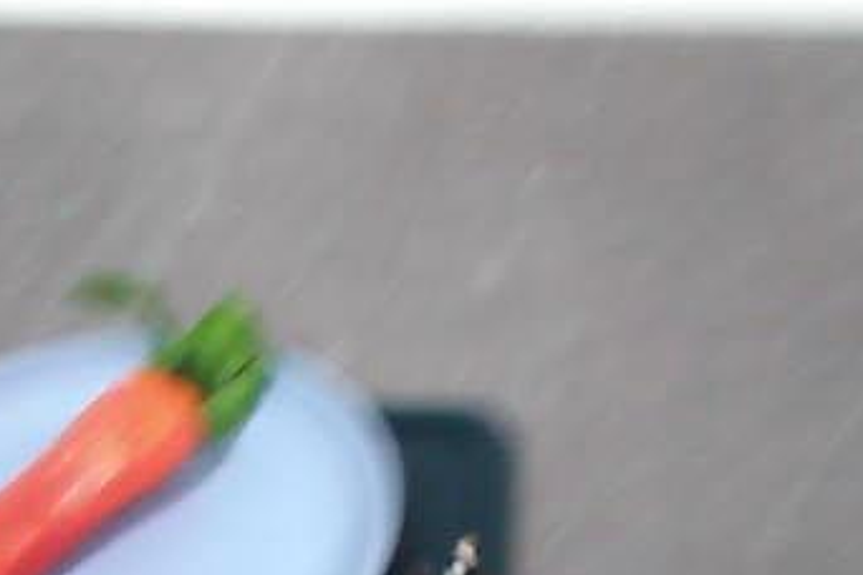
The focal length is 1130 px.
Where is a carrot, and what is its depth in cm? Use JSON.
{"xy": [203, 382], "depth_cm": 41.4}
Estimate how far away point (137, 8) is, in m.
0.75
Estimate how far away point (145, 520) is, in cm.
39.6
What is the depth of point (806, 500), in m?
0.41
